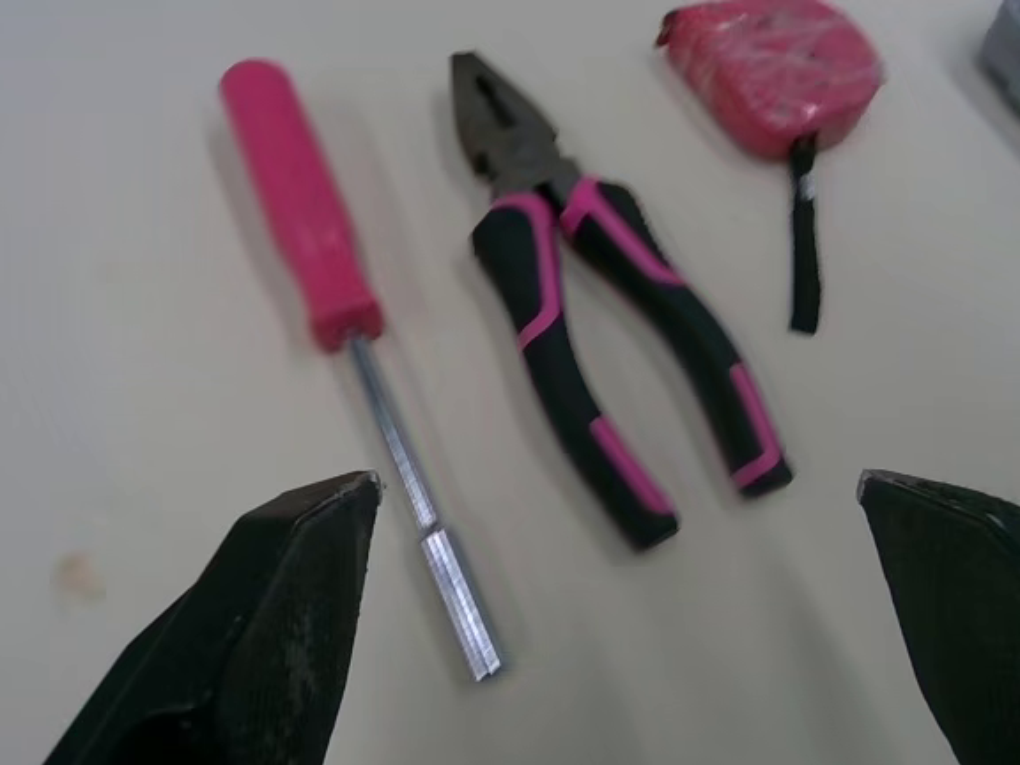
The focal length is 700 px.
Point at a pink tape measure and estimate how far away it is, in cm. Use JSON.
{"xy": [785, 71], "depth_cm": 21.8}
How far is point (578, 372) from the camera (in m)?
0.171
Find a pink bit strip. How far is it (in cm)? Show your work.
Pixel: (640, 482)
Edge pixels: (594, 420), (663, 514)
Size in pixels = √((663 - 594)² + (514 - 420)²) = 117 px
True size ≈ 2.7 cm
Depth = focal length · true size / size in pixels = 700 · 2.7 / 117 = 16.2 cm
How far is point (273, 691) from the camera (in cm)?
6.5
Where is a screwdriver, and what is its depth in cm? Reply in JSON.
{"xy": [309, 222], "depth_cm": 17.2}
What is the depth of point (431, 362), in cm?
18.2
